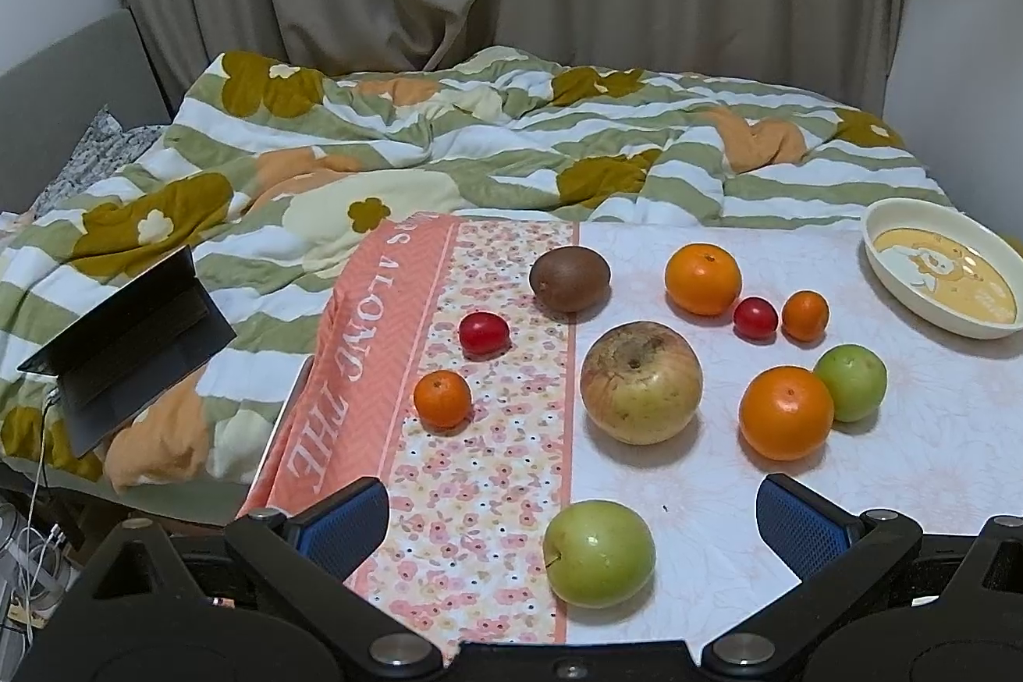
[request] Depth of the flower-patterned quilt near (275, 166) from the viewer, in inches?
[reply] 36.0 in
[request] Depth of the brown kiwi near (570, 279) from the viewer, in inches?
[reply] 16.5 in
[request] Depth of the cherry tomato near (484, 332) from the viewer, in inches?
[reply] 15.7 in
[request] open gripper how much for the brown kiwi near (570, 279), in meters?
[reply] 0.059 m
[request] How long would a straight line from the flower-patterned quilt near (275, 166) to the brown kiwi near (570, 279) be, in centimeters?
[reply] 77.8 cm
